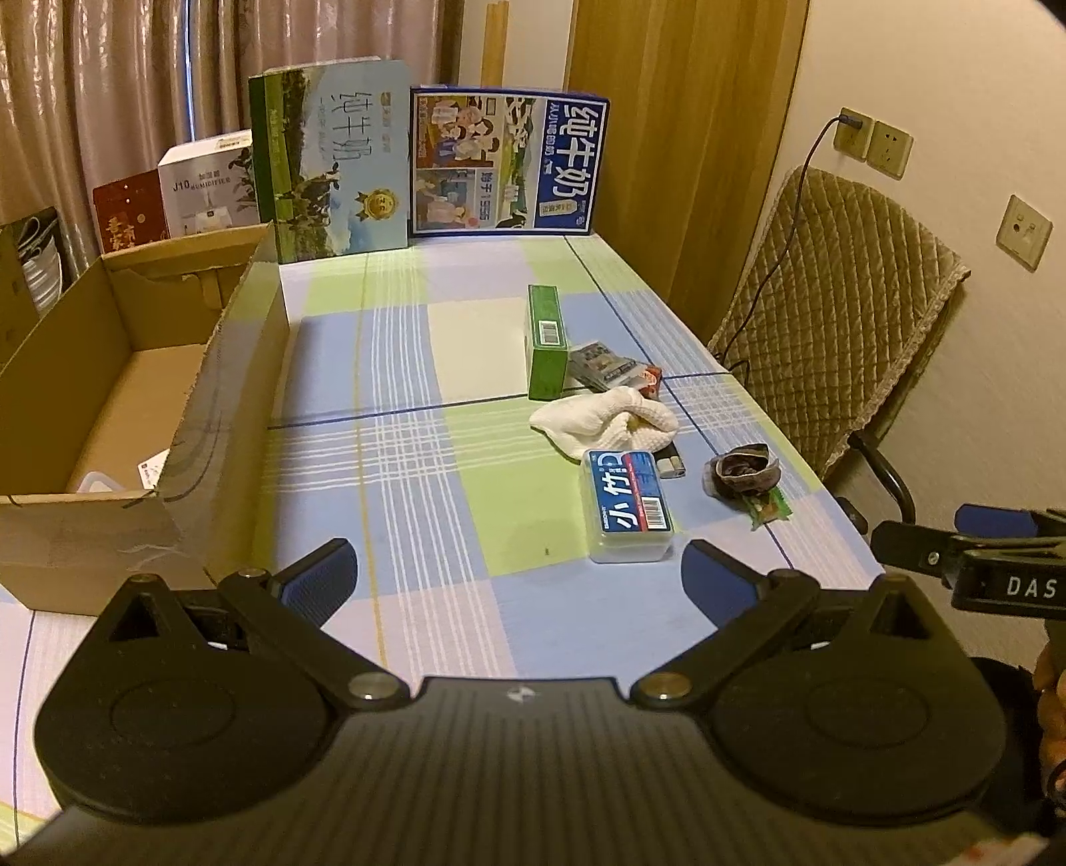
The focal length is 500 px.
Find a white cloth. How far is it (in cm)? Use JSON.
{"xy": [601, 419], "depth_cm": 37.8}
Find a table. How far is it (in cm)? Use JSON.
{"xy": [466, 599], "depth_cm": 30.3}
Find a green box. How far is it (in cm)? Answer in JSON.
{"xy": [546, 338], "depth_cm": 42.7}
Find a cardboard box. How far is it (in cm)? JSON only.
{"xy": [106, 427], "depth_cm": 36.2}
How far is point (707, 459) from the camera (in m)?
0.415
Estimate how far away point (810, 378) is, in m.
0.815
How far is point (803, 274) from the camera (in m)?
0.802
